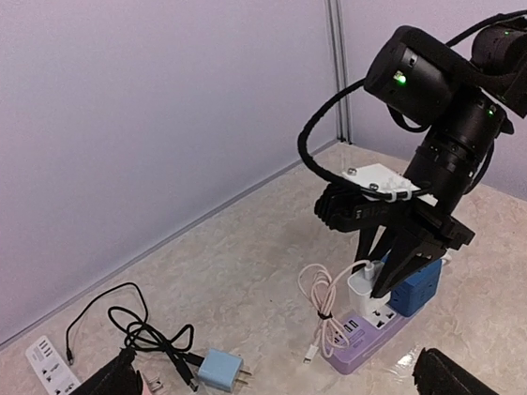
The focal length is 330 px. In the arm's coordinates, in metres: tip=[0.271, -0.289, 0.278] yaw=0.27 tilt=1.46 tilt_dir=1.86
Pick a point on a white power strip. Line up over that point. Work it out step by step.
White power strip: pixel (59, 381)
Going straight down, the gripper lands: below the image
Error right in the image ~ -0.325 m
Error up in the image ~ 0.112 m
Image right, in the arm's axes = (cos(yaw), sin(yaw)) = (cos(0.27), sin(0.27)) = (0.964, 0.267)
Image up, in the arm's axes = (-sin(yaw), cos(yaw)) = (-0.267, 0.964)
Move = error right * image right + error up * image up = -0.325 * (0.964, 0.267) + 0.112 * (-0.267, 0.964) = (-0.343, 0.021) m
New position = tip + move = (0.271, -0.289) + (-0.343, 0.021) = (-0.072, -0.268) m
Length of the move = sqrt((-0.343)**2 + 0.021**2) = 0.344 m
Lined up already (within 0.02 m)? 0.344 >= 0.02, so no
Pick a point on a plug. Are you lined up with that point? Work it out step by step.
Plug: pixel (219, 370)
Going straight down, the gripper lands: below the image
Error right in the image ~ -0.096 m
Error up in the image ~ 0.143 m
Image right, in the arm's axes = (cos(yaw), sin(yaw)) = (cos(0.27), sin(0.27)) = (0.964, 0.267)
Image up, in the arm's axes = (-sin(yaw), cos(yaw)) = (-0.267, 0.964)
Move = error right * image right + error up * image up = -0.096 * (0.964, 0.267) + 0.143 * (-0.267, 0.964) = (-0.131, 0.112) m
New position = tip + move = (0.271, -0.289) + (-0.131, 0.112) = (0.140, -0.177) m
Length of the move = sqrt((-0.131)**2 + 0.112**2) = 0.172 m
Lined up (within 0.02 m)? 0.172 >= 0.02, so no
